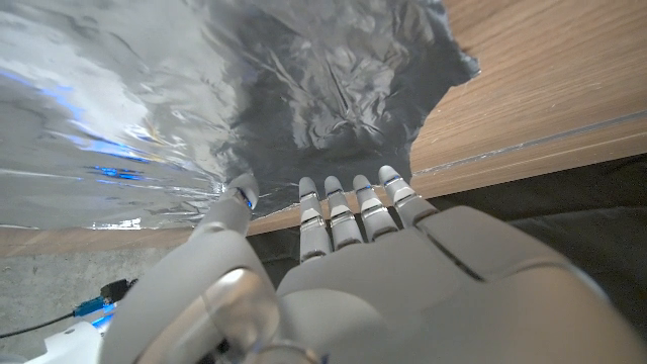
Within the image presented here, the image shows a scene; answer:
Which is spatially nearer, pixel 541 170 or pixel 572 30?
pixel 572 30

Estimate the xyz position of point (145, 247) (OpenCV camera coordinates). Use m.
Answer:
(-0.569, 0.179, 0.739)

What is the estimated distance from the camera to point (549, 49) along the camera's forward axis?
11.5 centimetres

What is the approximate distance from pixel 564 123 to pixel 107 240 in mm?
820

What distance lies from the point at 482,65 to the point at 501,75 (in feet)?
0.068

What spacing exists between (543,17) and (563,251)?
498mm

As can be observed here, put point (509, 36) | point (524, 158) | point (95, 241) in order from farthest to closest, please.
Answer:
point (95, 241), point (524, 158), point (509, 36)

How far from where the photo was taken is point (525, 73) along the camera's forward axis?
0.131 meters

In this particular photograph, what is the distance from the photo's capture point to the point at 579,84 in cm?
15.0

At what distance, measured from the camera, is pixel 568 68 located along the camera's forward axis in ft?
0.435

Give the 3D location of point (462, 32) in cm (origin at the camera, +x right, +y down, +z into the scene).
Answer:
(6.2, -6.2, 9.7)

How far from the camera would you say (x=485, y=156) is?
276 millimetres

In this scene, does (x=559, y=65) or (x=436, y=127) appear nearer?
(x=559, y=65)

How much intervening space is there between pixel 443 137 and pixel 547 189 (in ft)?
1.360

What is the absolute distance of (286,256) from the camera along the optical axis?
766 millimetres

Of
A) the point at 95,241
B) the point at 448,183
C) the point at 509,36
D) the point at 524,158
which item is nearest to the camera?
the point at 509,36

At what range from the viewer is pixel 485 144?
9.22 inches

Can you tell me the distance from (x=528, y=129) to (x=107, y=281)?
1015 millimetres

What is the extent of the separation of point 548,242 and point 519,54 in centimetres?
47.5

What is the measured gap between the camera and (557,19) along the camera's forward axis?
0.098 m

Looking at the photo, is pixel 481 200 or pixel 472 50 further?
pixel 481 200

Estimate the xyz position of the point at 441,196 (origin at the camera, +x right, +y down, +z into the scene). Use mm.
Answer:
(289, 19, 529)

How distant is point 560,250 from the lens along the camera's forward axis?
410 mm
